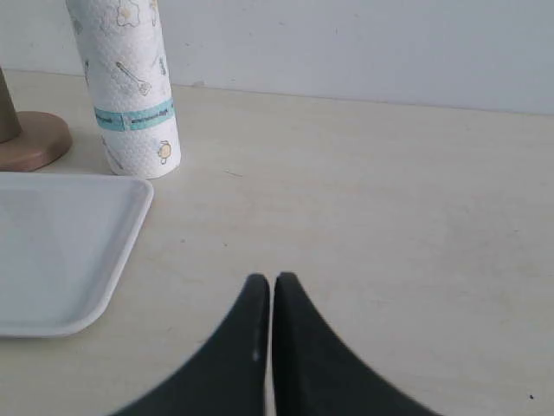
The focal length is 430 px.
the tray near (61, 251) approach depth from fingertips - 9.1 inches
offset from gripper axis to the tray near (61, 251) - Left by 7.2 inches, down by 4.3 inches
